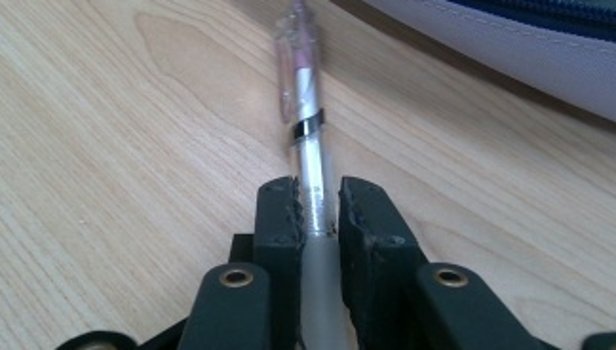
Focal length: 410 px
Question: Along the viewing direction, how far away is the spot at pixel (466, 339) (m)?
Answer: 0.056 m

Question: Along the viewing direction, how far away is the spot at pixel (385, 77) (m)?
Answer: 0.143 m

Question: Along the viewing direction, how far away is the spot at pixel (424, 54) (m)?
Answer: 0.149 m

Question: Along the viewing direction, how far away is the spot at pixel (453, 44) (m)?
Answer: 0.129 m

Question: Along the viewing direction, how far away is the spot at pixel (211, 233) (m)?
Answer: 0.113 m

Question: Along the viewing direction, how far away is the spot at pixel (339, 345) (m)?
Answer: 0.081 m

